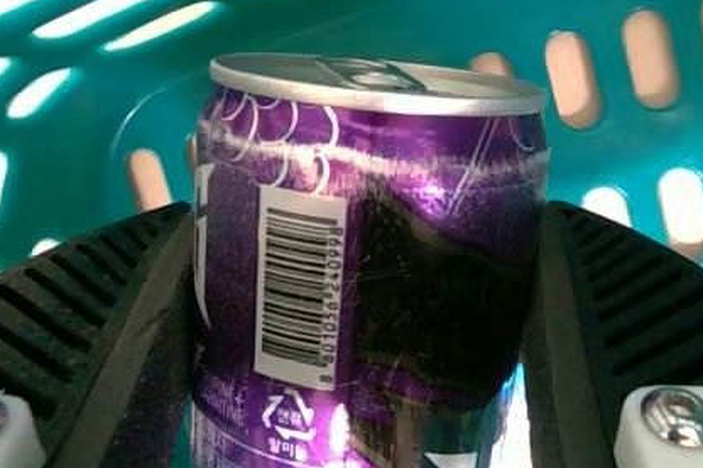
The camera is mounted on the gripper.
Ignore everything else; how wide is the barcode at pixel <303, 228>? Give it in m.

0.012 metres

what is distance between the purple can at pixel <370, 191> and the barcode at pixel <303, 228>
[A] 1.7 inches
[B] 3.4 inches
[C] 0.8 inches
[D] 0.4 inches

D

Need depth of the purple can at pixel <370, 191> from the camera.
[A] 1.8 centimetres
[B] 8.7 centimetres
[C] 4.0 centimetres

B

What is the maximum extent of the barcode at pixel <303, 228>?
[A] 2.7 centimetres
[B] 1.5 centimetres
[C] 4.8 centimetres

A

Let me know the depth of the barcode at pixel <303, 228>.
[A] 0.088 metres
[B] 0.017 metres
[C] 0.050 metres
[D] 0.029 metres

A

